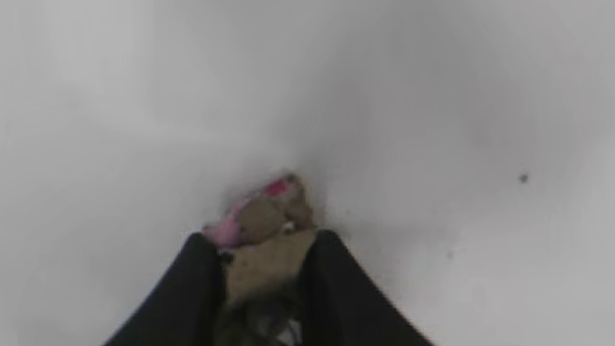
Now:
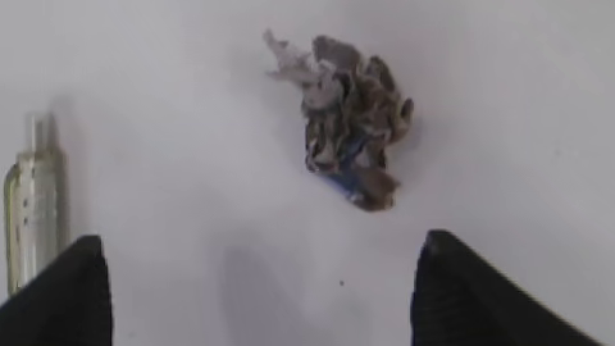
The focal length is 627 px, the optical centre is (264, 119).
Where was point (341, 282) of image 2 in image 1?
out of view
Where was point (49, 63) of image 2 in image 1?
out of view
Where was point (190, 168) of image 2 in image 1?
out of view
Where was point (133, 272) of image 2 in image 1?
out of view
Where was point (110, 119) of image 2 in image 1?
out of view
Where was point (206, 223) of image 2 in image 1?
out of view
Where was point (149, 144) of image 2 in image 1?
out of view
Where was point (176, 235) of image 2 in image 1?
out of view
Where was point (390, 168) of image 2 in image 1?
out of view
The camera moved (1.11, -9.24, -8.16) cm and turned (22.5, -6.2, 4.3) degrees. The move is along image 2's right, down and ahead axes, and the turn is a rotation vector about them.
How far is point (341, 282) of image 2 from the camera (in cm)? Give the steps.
In image 1: out of view, so can't triangulate
Estimated depth ≈ 17.9 cm
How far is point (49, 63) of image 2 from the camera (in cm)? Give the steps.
In image 1: out of view, so can't triangulate
Estimated depth ≈ 18.3 cm
